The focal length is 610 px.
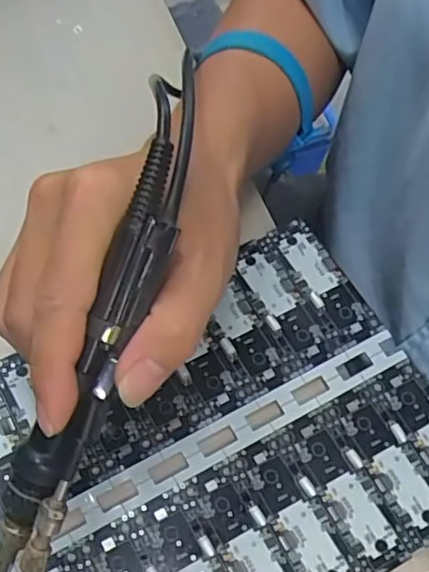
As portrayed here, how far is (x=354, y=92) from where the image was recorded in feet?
1.283

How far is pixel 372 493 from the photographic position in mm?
293

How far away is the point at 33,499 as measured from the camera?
21.7 cm

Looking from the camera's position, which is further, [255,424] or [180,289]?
[255,424]

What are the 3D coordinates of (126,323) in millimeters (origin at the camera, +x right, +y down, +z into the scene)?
(-32, 14, 218)

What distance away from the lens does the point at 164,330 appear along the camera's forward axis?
0.701 ft

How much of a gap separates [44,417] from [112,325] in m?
0.041

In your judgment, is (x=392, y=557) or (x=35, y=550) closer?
(x=35, y=550)

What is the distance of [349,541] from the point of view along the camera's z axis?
28.2 cm

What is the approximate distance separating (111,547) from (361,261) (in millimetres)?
257

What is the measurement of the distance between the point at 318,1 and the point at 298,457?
25.9cm

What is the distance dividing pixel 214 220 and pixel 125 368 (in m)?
0.078

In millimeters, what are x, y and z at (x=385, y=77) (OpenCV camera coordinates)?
(90, -110, 355)

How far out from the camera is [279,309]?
33.4cm

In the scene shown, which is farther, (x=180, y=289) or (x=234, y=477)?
(x=234, y=477)

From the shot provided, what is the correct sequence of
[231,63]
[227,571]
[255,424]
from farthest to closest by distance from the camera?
[231,63] → [255,424] → [227,571]

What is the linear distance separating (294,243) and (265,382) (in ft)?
0.284

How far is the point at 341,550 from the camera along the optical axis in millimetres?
280

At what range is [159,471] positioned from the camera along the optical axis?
0.284 meters

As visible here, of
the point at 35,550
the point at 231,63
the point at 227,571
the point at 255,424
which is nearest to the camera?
the point at 35,550

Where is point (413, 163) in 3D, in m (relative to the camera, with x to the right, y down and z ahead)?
(0.103, -0.063, 0.345)

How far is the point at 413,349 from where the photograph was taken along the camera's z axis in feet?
1.292

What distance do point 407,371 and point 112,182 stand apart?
19.0cm
